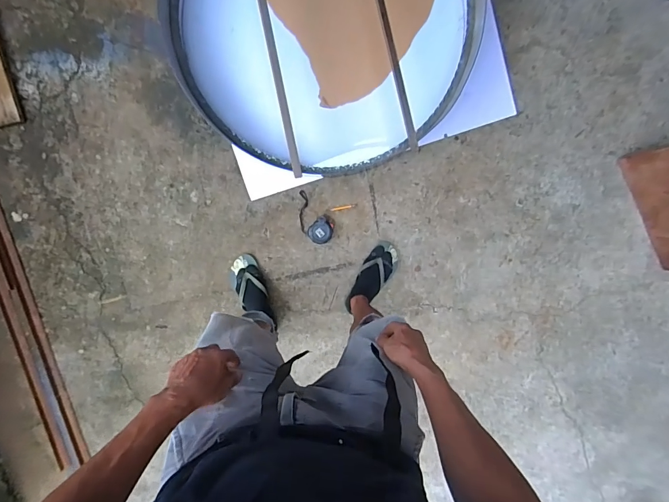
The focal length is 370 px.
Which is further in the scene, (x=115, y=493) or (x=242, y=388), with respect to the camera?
(x=242, y=388)

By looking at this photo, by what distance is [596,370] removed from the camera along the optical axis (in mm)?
1331

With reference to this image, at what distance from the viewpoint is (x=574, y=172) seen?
1229 millimetres

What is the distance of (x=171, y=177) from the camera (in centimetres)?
123.8

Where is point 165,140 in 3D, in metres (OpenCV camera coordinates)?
(-0.555, -0.363, 1.215)

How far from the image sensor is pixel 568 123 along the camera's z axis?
119.5 centimetres

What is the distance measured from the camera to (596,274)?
127.3 centimetres

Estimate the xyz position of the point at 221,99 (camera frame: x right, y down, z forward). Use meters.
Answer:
(-0.386, -0.518, 1.267)

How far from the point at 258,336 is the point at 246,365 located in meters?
0.178

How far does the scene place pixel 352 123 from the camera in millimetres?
1195

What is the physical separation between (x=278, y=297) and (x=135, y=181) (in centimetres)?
61.3

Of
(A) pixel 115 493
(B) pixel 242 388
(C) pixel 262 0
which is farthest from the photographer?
(C) pixel 262 0

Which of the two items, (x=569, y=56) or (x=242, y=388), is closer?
(x=242, y=388)

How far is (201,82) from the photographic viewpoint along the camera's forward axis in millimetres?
1235

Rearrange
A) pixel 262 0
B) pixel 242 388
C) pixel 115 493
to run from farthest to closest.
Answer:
pixel 262 0 → pixel 242 388 → pixel 115 493

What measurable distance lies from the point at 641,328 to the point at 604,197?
1.631ft

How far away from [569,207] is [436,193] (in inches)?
17.89

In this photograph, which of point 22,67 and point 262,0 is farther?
point 22,67

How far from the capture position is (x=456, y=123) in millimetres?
1188

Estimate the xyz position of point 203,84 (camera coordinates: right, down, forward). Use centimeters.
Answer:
(-43.9, -55.7, 124.0)

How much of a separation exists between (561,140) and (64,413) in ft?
6.461

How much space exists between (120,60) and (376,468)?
1367 millimetres

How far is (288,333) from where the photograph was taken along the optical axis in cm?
131.4
